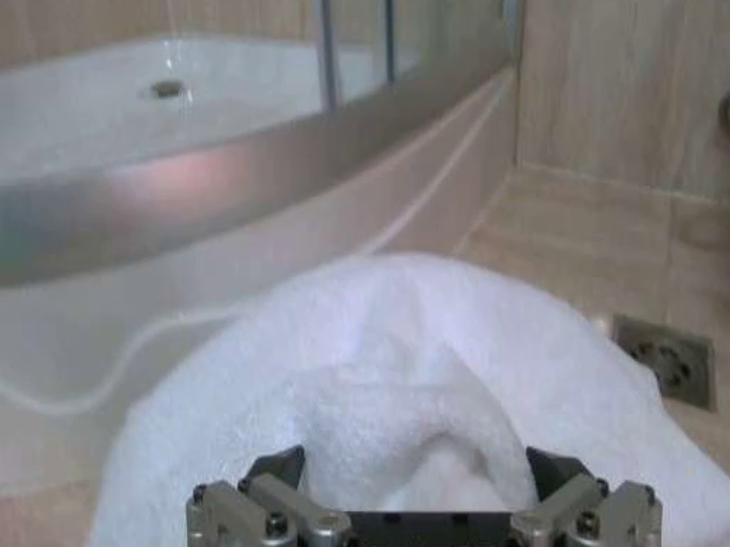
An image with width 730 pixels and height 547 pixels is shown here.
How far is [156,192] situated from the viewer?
36.2 cm

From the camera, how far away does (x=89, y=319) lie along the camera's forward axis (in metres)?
0.371

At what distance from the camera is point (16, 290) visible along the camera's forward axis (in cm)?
35.4

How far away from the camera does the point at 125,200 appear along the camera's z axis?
356mm

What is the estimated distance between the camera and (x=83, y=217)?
350 mm

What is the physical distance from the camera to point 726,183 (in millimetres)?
695

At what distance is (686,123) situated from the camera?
699 mm

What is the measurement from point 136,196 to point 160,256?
0.037 m

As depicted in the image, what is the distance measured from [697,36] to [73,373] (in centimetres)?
83.0

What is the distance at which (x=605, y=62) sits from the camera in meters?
0.728

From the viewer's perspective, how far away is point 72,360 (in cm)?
37.8

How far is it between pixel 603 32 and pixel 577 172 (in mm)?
170

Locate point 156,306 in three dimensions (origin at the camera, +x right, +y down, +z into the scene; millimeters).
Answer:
(-165, 20, 381)

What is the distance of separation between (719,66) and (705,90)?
0.094 ft

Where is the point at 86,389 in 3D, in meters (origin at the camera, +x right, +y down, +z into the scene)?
(-0.225, 0.071, 0.387)

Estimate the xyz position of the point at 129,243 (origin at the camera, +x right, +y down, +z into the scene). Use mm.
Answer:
(-176, -16, 363)
